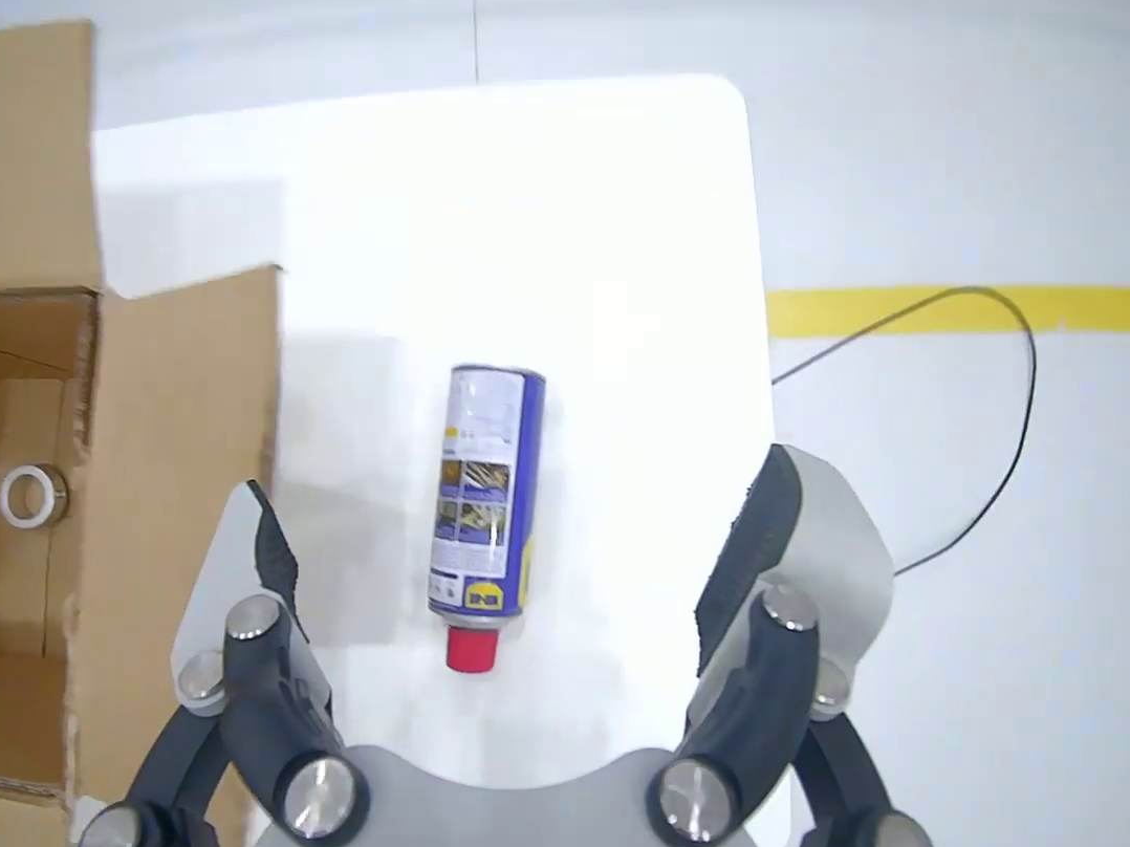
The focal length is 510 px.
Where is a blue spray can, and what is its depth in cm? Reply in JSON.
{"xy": [485, 507], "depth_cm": 31.2}
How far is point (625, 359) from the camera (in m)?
0.379
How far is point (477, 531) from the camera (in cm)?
31.1
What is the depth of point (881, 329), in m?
0.942
